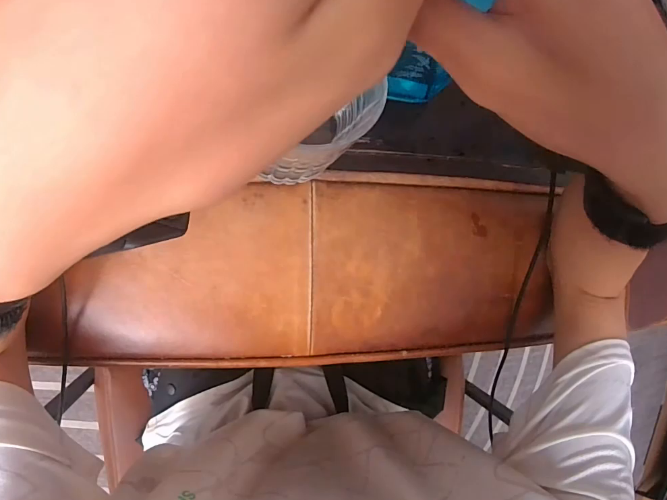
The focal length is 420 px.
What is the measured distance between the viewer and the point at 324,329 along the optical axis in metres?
0.287

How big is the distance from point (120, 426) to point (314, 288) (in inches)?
16.57

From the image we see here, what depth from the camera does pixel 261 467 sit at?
0.347 m

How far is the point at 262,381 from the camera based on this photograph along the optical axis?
476 millimetres

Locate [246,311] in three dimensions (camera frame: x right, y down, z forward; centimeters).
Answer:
(-5.9, 4.1, 27.3)

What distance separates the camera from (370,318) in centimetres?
29.5

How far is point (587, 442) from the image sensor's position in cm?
21.7

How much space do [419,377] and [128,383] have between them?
1.385 ft

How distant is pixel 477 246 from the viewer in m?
0.311

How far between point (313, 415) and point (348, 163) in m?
0.308

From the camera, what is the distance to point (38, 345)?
0.776 ft

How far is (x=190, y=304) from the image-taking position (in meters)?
0.265

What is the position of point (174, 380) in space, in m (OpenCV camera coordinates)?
(-0.204, 0.172, 0.496)

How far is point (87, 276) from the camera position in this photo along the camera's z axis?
24.9 cm

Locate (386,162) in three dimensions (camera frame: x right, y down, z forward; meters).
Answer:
(0.040, -0.063, 0.294)

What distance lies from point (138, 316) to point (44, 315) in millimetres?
73
